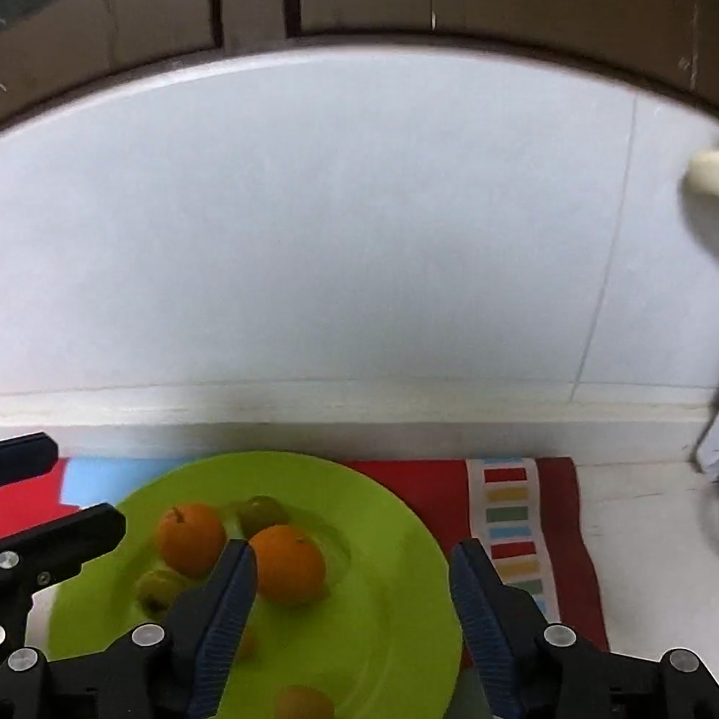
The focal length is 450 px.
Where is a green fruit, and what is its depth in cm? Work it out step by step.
Position in the image: (263, 511)
Opposite edges: (238, 522), (282, 506)
Apparent span = sqrt((282 - 238)**2 + (522 - 506)**2) = 47 px
Real span ~ 2.7 cm
Depth = focal length * real span / apparent span = 450 * 2.7 / 47 = 25.9 cm
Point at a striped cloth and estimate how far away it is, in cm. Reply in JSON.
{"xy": [515, 510], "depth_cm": 26.0}
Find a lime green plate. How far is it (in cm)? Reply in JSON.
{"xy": [391, 583], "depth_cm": 22.3}
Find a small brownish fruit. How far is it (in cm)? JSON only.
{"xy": [305, 712], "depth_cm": 14.7}
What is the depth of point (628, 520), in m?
0.258
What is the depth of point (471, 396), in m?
0.275
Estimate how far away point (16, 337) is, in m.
0.248
